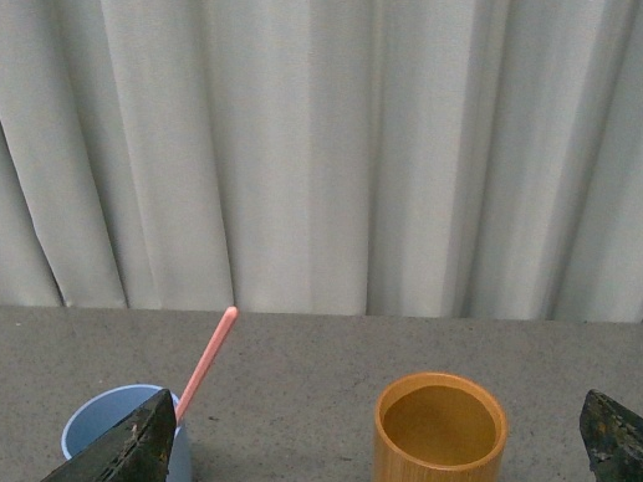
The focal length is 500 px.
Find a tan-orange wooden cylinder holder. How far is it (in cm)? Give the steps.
Position in the image: (437, 477)
Opposite edges: (373, 475), (496, 481)
Span in pixels = √((496 - 373)² + (481 - 475)²) = 123 px
Real span ≈ 7.5 cm
Depth = focal length · real span / span in pixels = 500 · 7.5 / 123 = 30.5 cm
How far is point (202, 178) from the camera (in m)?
0.550
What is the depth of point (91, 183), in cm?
57.3
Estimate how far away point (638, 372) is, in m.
0.541
